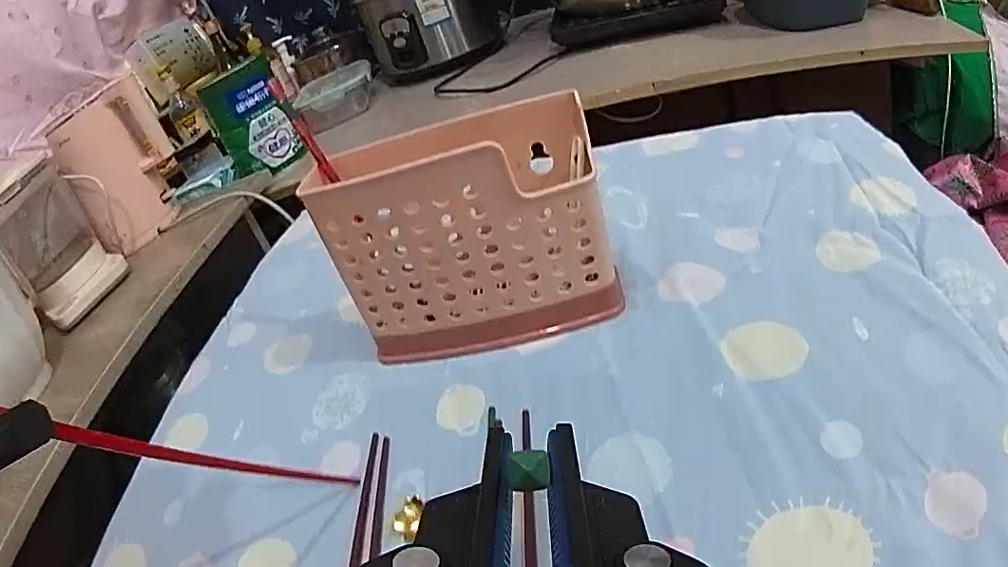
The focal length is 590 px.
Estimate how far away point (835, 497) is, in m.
0.248
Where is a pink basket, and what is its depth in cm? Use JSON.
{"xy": [466, 231], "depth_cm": 35.8}
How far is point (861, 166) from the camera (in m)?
0.454
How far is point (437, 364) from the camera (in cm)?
41.0
